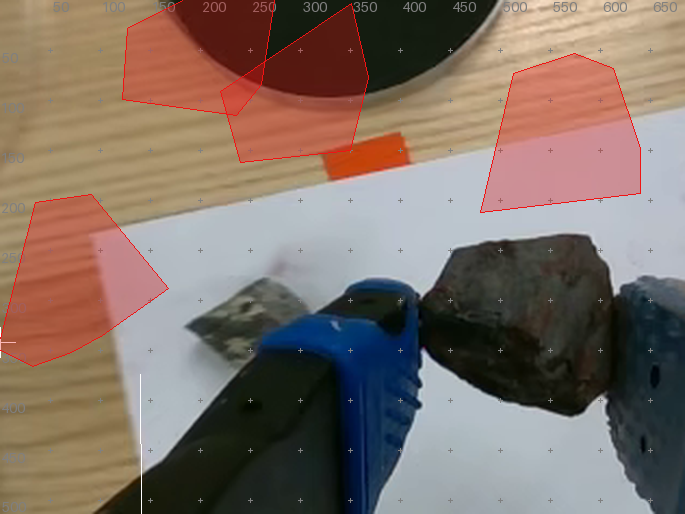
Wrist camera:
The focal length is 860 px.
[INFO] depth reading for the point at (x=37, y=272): 21 centimeters.
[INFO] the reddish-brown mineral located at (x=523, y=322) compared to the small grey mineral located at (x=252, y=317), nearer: The reddish-brown mineral.
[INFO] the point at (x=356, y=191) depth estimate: 21 centimeters.
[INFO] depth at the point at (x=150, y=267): 21 centimeters.
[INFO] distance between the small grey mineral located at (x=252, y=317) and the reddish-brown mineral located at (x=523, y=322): 7 centimeters.
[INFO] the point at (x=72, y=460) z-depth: 21 centimeters.
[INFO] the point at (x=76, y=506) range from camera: 21 centimeters.
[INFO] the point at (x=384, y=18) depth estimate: 20 centimeters.
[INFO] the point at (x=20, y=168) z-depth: 21 centimeters.
